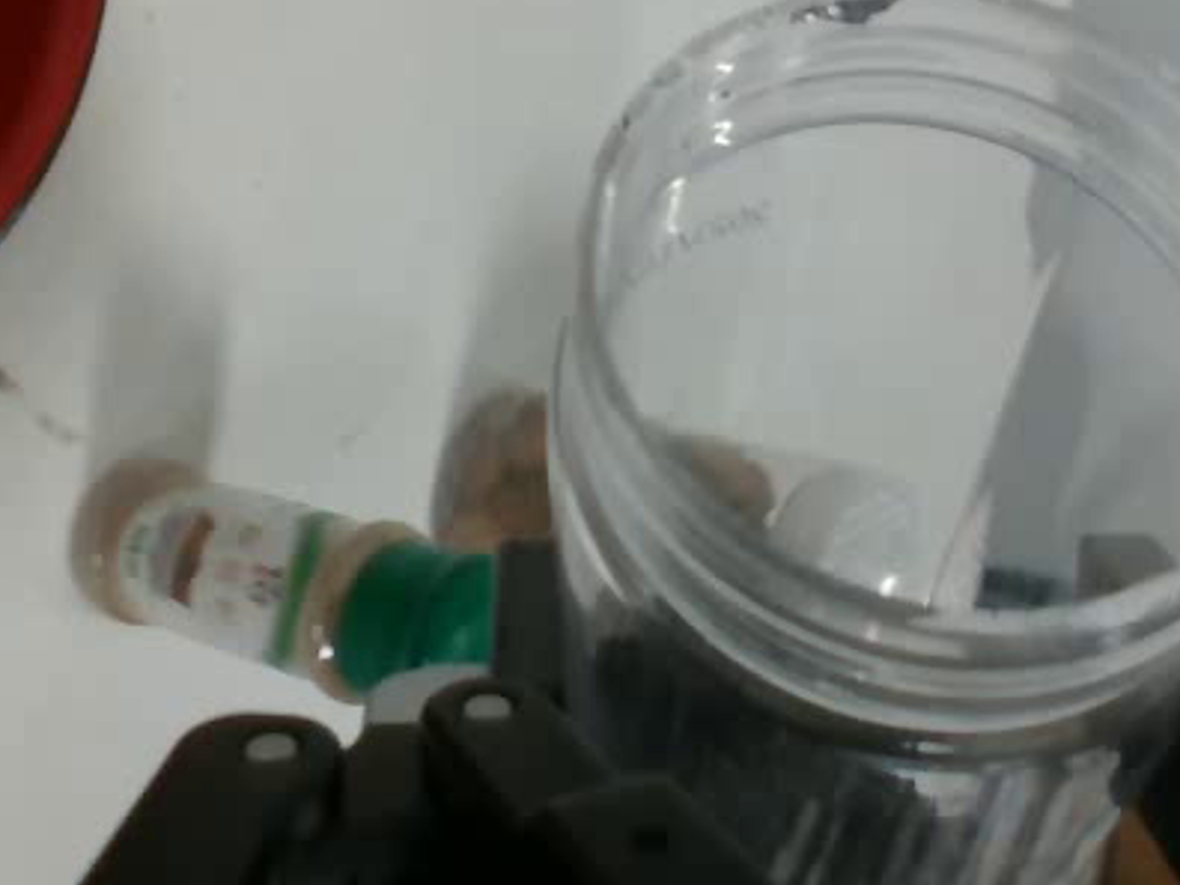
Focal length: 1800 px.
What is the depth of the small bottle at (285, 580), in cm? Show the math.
True size: about 3.2 cm
Endpoints: (259, 658), (309, 509)
Size in pixels = sqrt((309 - 259)^2 + (658 - 509)^2) = 157 px
Depth = focal length * true size / size in pixels = 1800 * 3.2 / 157 = 36.7 cm
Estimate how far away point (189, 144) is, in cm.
40.3
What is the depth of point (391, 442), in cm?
47.5
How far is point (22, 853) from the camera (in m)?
0.399
